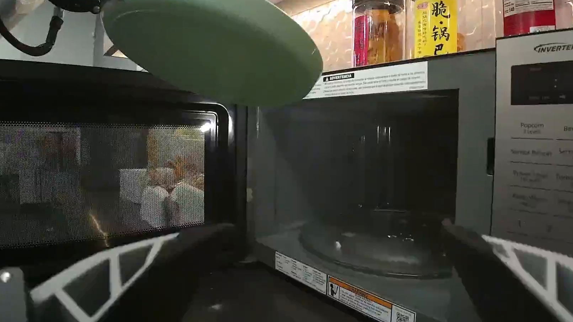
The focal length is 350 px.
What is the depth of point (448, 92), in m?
0.329
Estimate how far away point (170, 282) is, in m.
0.081
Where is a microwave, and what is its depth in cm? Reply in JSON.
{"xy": [52, 164], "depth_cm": 38.6}
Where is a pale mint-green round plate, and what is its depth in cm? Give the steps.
Position in the image: (217, 41)
Endpoints: (106, 2), (320, 73)
Apparent size = sqrt((320 - 106)**2 + (73 - 2)**2) = 225 px
True size ~ 15.9 cm
Distance = focal length * true size / apparent size = 350 * 15.9 / 225 = 24.7 cm
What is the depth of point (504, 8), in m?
0.483
